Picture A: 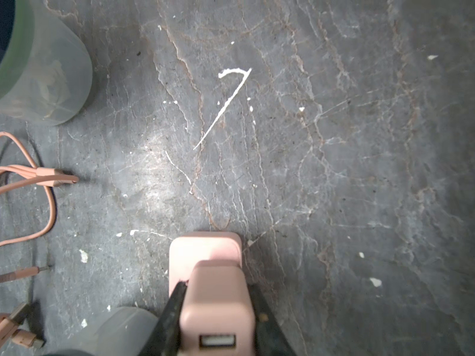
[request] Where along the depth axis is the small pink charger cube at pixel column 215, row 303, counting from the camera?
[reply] approx. 6.6 cm
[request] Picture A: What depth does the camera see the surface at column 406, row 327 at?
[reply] approx. 12.6 cm
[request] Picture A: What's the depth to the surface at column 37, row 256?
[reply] approx. 16.3 cm
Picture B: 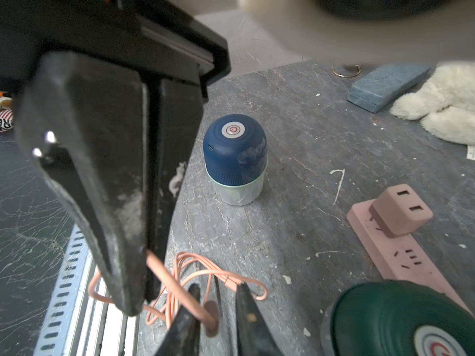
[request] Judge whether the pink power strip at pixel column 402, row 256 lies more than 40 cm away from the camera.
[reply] no
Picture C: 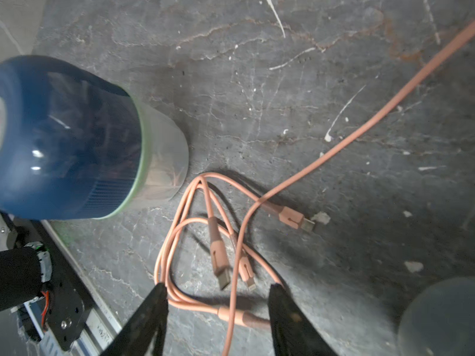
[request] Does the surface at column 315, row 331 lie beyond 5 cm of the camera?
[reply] yes
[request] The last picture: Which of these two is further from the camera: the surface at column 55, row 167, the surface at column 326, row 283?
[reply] the surface at column 326, row 283
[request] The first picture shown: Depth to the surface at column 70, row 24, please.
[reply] approx. 17.1 cm
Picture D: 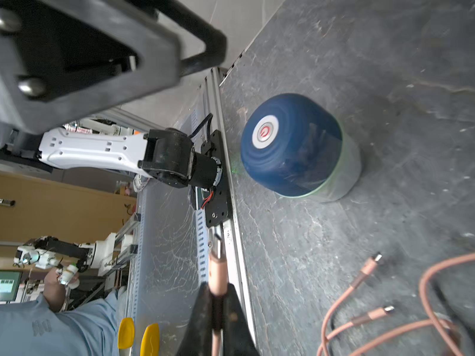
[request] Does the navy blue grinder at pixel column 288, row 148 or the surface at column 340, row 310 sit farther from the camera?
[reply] the surface at column 340, row 310
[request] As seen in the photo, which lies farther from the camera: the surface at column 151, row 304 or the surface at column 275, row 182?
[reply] the surface at column 151, row 304
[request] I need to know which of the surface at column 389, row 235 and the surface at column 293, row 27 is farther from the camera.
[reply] the surface at column 293, row 27
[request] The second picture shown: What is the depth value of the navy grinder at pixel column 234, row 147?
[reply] approx. 23.6 cm
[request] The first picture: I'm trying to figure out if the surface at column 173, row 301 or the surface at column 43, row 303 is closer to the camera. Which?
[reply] the surface at column 173, row 301
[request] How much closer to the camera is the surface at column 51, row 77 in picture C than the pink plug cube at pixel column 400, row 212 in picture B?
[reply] 13.9 cm
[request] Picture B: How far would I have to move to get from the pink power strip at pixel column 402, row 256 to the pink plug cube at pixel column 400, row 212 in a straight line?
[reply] approx. 5.1 cm
